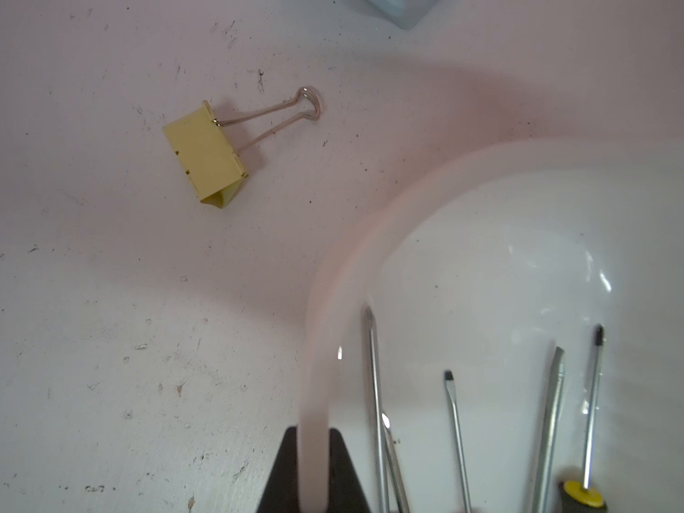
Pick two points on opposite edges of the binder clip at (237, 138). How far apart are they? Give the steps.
Physical size ~ 10.1 cm
Opposite edges: (185, 171), (315, 90)
Apparent size = sqrt((315 - 185)**2 + (171 - 90)**2) = 153 px
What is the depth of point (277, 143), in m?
0.207
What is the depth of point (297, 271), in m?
0.196
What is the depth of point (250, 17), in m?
0.219
